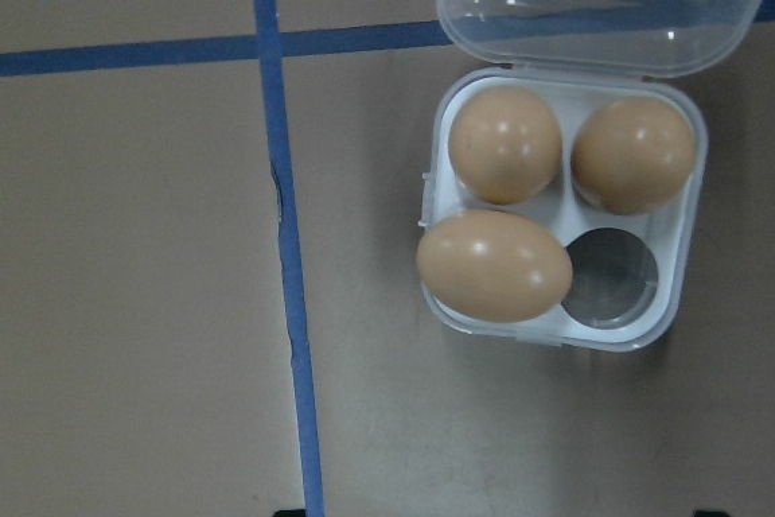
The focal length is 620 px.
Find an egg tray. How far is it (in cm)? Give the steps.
Pixel: (629, 259)
Opposite edges: (426, 190), (691, 225)
Size in pixels = √((691 − 426)² + (225 − 190)²) = 267 px
True size ≈ 10.5 cm
Distance from the camera = focal length × true size ÷ size in pixels = 620 × 10.5 ÷ 267 = 24.4 cm
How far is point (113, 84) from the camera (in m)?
0.28
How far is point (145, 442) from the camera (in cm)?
32.1
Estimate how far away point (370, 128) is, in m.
0.27
